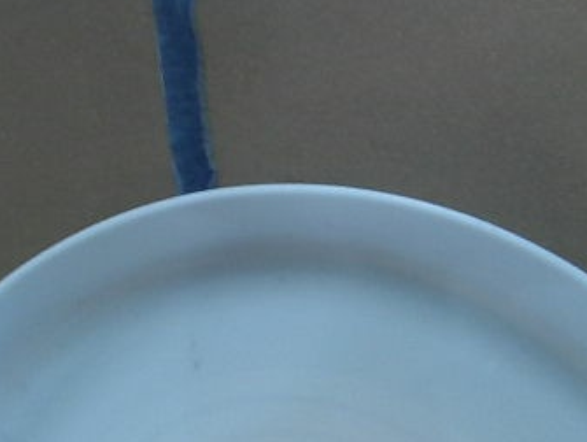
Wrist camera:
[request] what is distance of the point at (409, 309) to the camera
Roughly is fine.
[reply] 16 centimetres
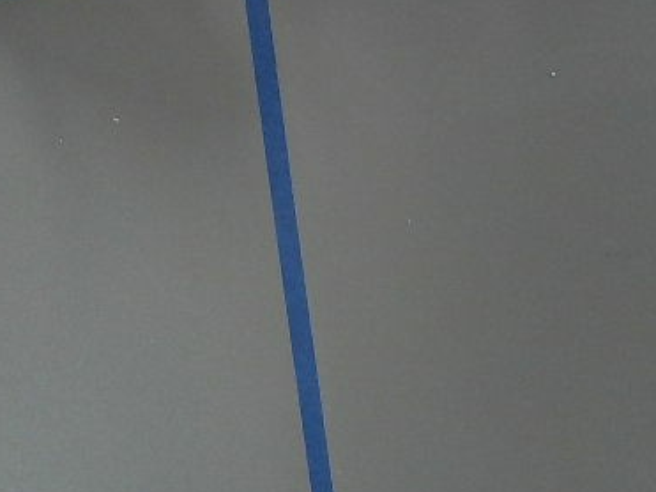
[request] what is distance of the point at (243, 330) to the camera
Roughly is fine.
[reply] 37 centimetres
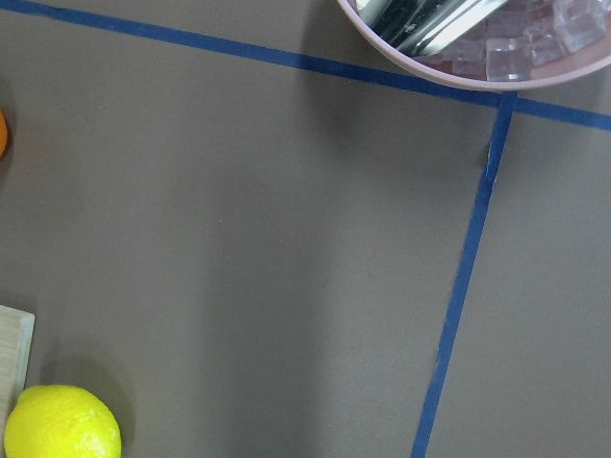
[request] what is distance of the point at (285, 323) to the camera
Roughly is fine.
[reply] 36 centimetres
